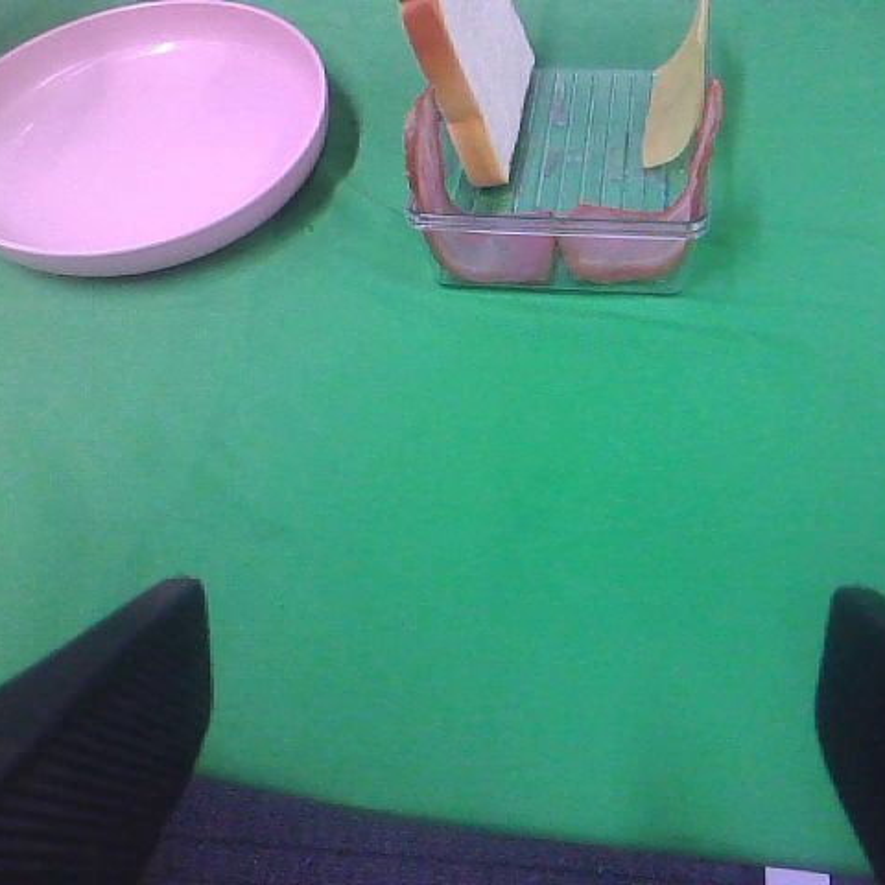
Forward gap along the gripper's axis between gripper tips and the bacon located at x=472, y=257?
32 cm
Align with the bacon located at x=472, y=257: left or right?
left
